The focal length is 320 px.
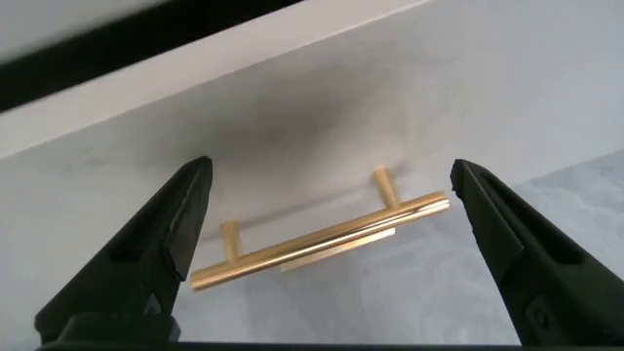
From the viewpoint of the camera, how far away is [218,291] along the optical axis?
666mm

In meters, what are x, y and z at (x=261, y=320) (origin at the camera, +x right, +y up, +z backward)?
(-0.096, -0.287, -0.623)

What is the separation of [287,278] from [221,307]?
148 mm

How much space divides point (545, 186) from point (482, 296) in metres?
0.258

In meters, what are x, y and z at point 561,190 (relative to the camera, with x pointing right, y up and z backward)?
(0.489, -0.033, -0.617)

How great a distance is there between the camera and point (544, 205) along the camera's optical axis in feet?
1.998

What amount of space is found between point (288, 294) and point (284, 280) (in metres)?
0.030

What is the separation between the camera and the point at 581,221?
58.7 centimetres

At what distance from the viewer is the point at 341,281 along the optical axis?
624 millimetres

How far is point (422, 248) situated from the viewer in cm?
61.8

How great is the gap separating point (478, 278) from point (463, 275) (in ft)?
0.081

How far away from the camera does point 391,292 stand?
0.596 m

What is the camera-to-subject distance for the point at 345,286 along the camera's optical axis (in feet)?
2.029

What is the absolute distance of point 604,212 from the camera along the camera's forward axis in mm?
587

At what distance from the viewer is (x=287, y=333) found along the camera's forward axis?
60.2 cm

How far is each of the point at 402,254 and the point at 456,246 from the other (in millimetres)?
104

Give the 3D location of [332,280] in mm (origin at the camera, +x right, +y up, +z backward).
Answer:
(44, -210, -628)

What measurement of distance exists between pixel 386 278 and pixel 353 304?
0.080 metres
